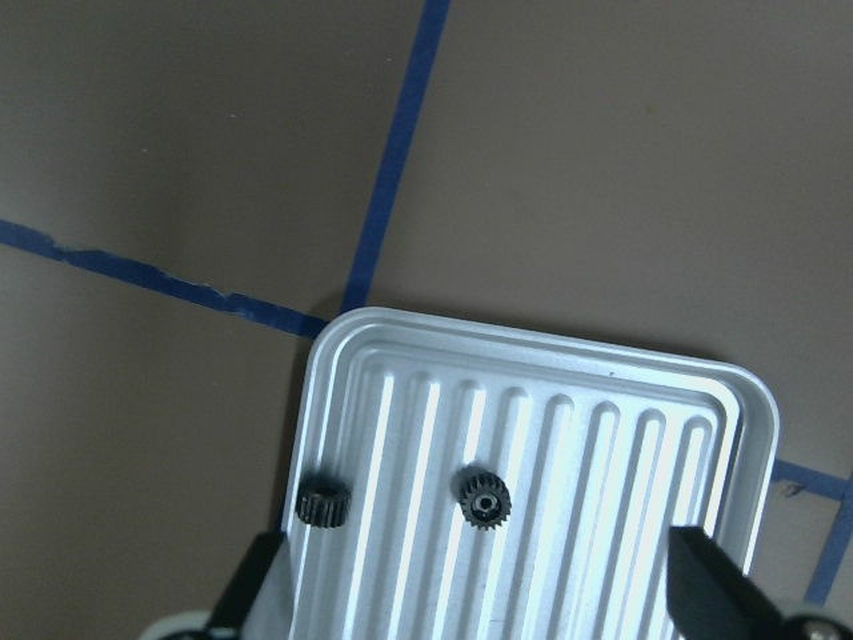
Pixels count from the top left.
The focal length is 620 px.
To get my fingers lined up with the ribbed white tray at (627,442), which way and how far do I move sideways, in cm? Looks like 7.4 cm to the right.
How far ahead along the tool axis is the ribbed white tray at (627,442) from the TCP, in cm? Close to 11.1 cm.
